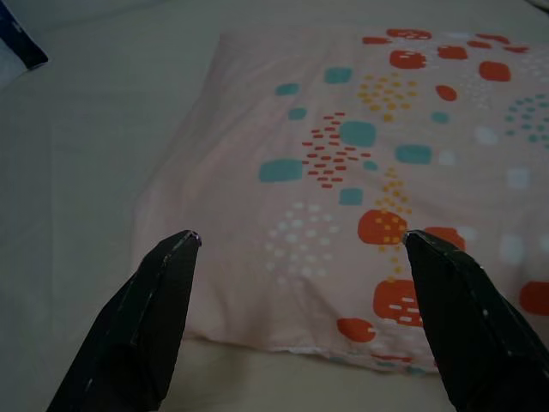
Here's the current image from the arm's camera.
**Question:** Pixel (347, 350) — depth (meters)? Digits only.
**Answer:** 0.276

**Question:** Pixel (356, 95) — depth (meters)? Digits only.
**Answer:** 0.325

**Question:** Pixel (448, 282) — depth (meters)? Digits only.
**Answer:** 0.085

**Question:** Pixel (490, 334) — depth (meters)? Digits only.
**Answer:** 0.069

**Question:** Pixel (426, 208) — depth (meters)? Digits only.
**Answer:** 0.273

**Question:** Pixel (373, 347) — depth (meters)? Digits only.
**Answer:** 0.268

